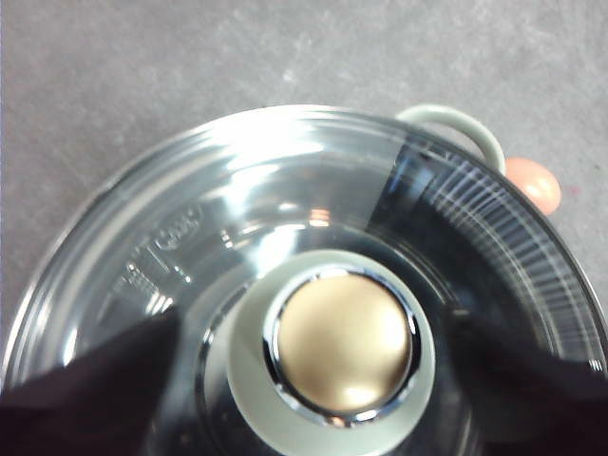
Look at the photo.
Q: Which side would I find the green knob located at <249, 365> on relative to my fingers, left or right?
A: left
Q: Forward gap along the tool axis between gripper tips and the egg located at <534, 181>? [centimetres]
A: about 20.7 centimeters
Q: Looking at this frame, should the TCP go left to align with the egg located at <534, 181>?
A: no
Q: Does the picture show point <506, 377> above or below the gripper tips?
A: below
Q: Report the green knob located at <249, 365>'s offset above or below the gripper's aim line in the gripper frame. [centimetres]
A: 2.0 centimeters down
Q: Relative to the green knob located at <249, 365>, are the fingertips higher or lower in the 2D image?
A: higher
